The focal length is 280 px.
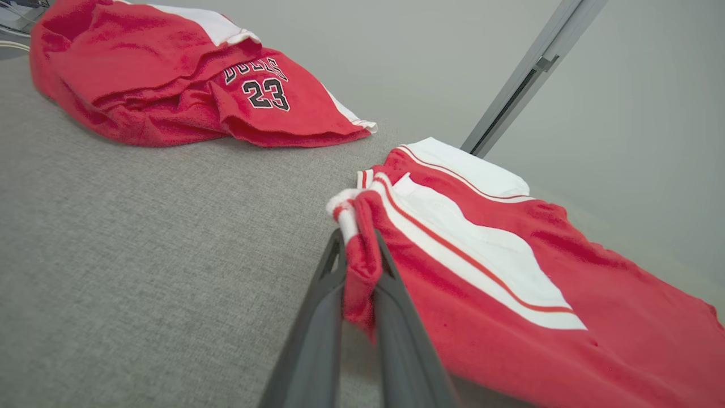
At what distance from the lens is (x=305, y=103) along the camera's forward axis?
0.255 metres

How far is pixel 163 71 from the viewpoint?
18.3cm

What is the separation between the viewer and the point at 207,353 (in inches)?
4.63

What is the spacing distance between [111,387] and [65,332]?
31 millimetres

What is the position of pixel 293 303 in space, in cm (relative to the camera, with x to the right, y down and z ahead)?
(-3.6, 4.5, 14.4)

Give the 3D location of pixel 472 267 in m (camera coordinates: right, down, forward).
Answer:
(0.072, 0.033, 0.184)

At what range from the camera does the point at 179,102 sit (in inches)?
7.37

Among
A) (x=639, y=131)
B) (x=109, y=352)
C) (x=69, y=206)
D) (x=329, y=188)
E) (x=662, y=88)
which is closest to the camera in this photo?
(x=109, y=352)

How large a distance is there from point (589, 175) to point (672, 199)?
23.2cm

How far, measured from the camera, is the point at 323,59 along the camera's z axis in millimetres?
645

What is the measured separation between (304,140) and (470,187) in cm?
15.9

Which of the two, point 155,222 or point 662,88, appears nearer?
point 155,222

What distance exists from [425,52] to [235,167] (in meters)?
0.563

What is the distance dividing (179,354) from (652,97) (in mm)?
878

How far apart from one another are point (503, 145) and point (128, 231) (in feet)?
2.470

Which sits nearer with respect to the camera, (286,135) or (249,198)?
(249,198)

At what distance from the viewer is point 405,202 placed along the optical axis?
0.210 m

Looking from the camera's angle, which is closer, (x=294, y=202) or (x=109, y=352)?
(x=109, y=352)

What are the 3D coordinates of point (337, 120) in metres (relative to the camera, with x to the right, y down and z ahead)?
(-0.024, -0.092, 0.264)

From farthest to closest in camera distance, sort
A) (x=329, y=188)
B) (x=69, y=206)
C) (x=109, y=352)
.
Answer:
(x=329, y=188) → (x=69, y=206) → (x=109, y=352)

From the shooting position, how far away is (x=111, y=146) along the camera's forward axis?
0.171 m

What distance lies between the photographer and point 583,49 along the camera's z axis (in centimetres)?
53.5

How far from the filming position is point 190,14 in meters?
0.222
